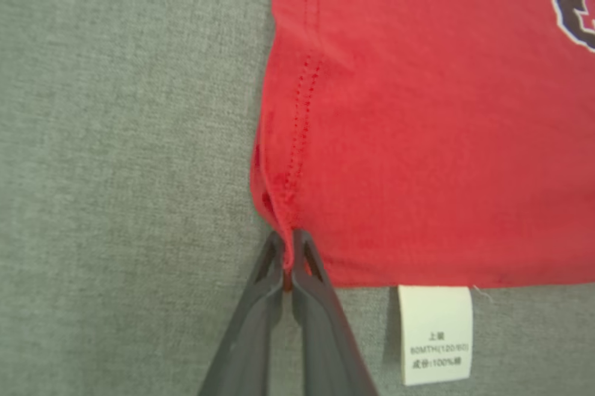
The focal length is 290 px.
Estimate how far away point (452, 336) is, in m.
0.096
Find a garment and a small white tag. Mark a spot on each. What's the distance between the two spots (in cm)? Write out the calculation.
Garment: at (462, 151), depth ≈ 10.8 cm
Small white tag: at (436, 307), depth ≈ 9.8 cm
Offset in the image plane ≈ 5.7 cm
Depth offset = 10.8 - 9.8 = 1.0 cm
Total distance = √(offset in the image plane² + depth offset²) = √(5.7² + 1.0²) = 5.8 cm
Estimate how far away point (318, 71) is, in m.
0.098
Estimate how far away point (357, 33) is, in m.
0.105
